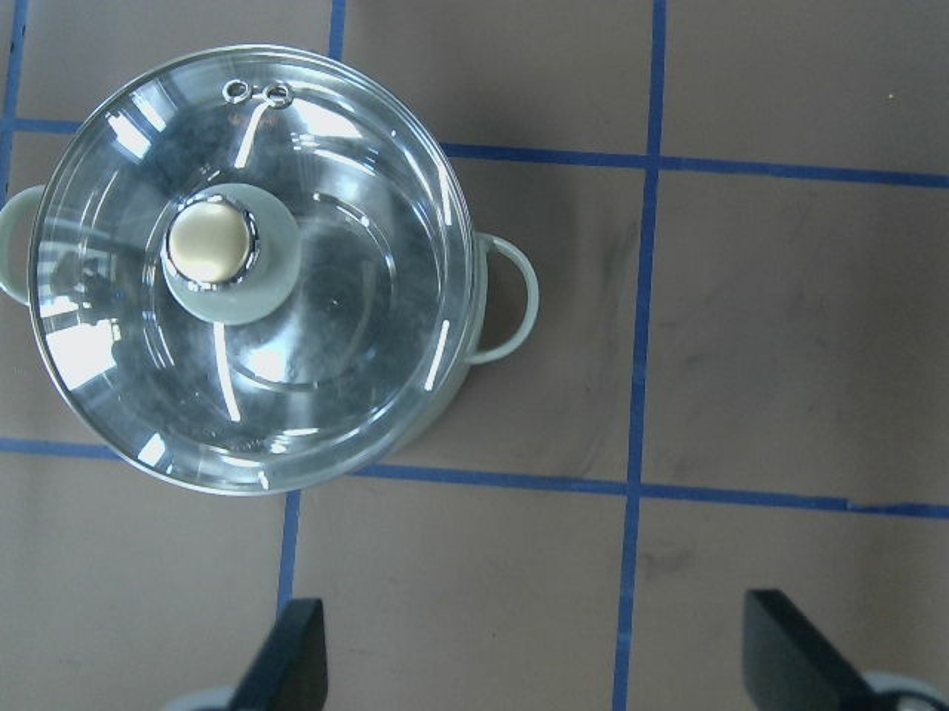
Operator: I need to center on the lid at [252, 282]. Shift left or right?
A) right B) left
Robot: B
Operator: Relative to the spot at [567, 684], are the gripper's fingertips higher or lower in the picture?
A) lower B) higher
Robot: B
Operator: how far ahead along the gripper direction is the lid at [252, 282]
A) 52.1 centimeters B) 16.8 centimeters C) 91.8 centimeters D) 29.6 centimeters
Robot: B
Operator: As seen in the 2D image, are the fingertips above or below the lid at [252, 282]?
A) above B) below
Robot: B
